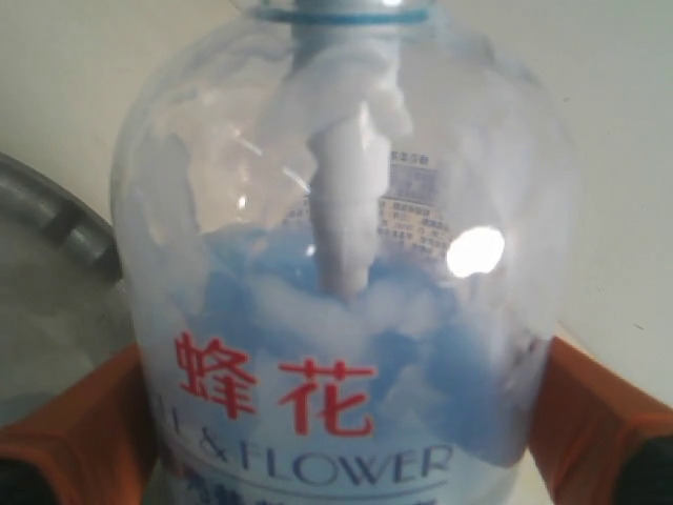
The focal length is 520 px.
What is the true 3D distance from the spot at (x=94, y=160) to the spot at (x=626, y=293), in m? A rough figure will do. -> 0.37
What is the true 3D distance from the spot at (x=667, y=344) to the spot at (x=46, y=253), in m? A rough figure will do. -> 0.41
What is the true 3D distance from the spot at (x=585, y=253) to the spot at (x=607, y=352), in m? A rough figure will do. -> 0.09
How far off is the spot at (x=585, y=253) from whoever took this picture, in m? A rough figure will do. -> 0.39
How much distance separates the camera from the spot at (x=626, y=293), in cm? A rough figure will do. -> 38
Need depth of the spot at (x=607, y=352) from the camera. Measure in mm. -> 411
